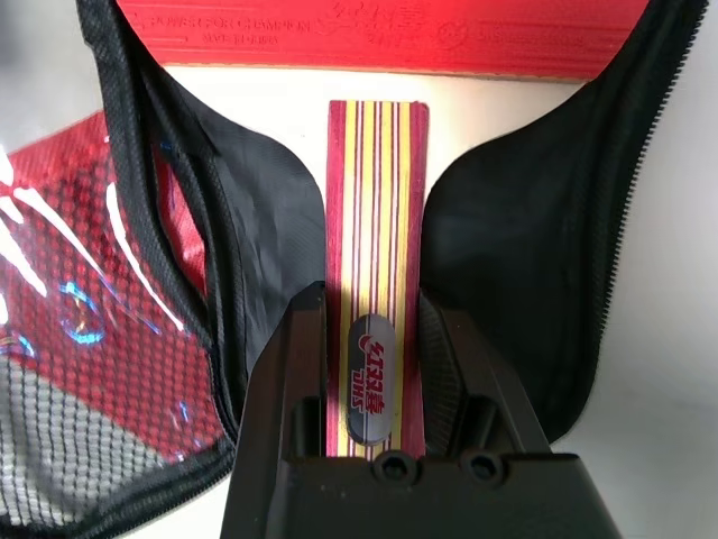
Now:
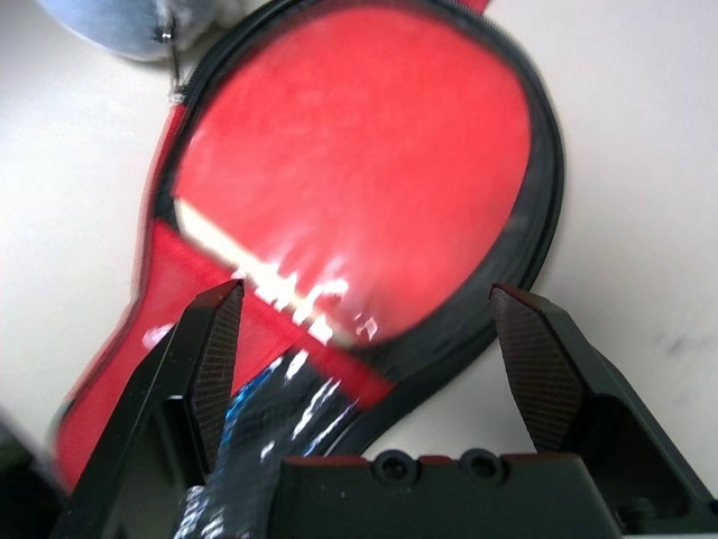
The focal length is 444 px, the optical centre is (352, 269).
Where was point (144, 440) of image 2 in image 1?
on the gripper
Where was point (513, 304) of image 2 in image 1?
on the gripper
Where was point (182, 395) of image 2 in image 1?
on the gripper
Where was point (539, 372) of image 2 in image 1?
on the gripper
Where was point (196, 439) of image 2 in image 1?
on the gripper
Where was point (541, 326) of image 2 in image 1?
on the gripper
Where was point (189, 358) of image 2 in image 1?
on the gripper
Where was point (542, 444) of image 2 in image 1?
on the gripper
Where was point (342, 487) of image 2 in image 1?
on the gripper
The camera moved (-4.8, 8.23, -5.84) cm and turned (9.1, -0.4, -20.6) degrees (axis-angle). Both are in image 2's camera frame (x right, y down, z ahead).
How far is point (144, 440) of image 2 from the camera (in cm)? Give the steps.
Match in image 1: it moves with the camera, so can't triangulate
Depth by eye ≈ 7.3 cm
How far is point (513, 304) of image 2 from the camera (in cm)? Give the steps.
Match in image 1: it moves with the camera, so can't triangulate
Depth by eye ≈ 11.8 cm
